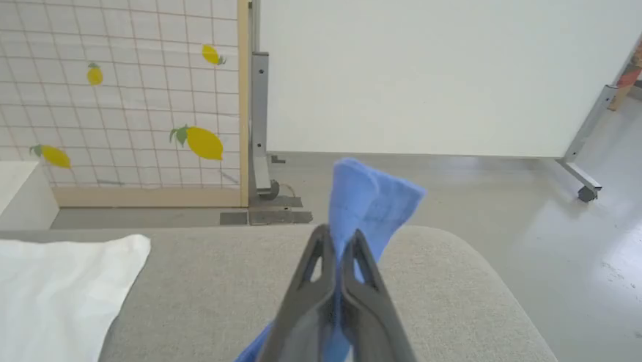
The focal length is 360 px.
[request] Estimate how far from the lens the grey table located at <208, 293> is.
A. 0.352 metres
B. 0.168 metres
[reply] A. 0.352 metres
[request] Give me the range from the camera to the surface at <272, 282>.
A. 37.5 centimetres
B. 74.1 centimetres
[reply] A. 37.5 centimetres
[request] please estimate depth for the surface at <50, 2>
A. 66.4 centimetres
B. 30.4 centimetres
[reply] A. 66.4 centimetres
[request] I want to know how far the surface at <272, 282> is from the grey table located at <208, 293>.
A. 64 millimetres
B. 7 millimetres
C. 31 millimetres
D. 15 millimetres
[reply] A. 64 millimetres
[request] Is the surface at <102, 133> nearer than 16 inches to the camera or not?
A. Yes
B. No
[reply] B. No
